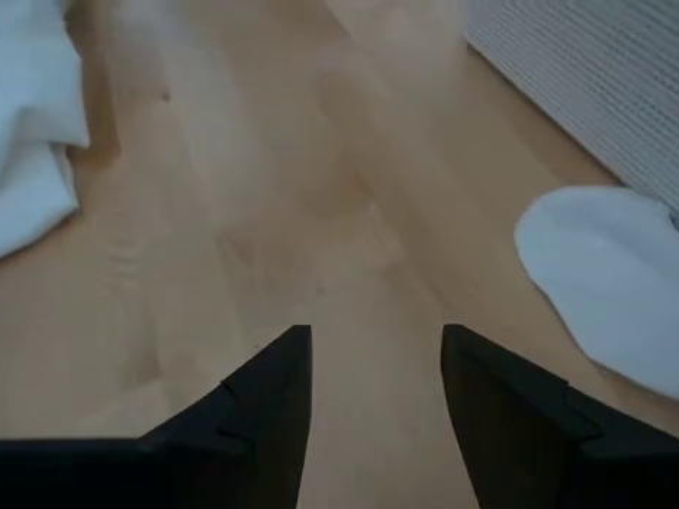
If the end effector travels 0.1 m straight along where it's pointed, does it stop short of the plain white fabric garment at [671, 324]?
No

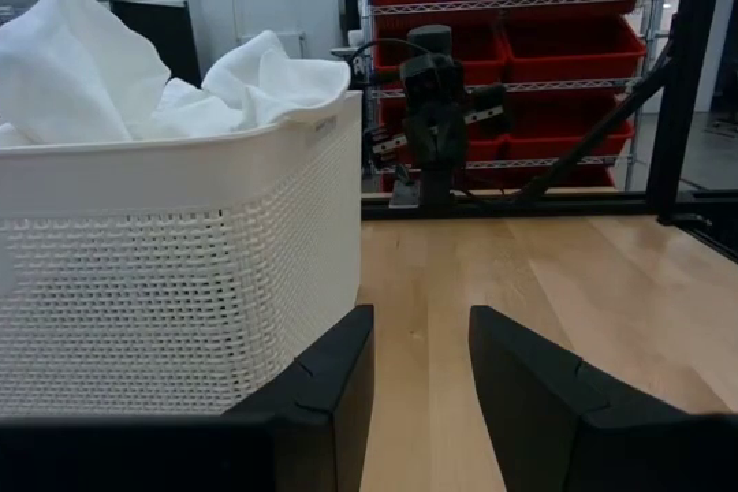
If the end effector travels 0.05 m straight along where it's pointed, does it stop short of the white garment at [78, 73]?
Yes

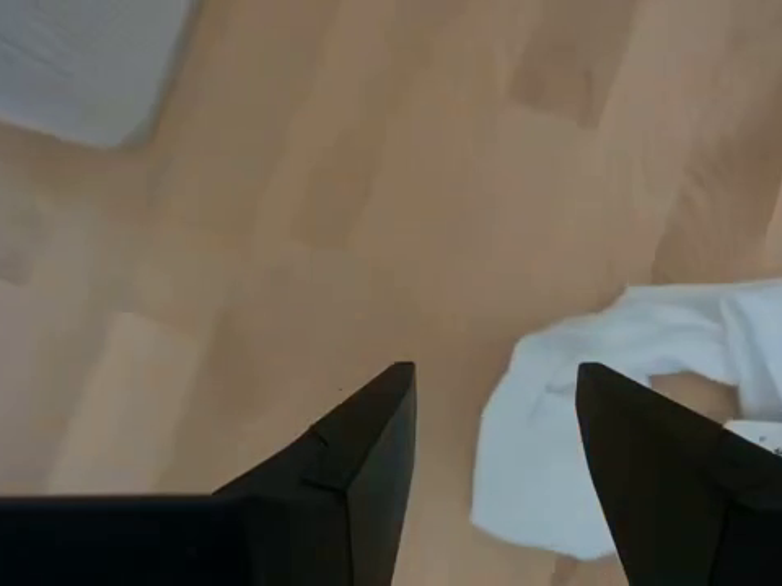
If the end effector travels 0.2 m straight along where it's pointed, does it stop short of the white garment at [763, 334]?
No

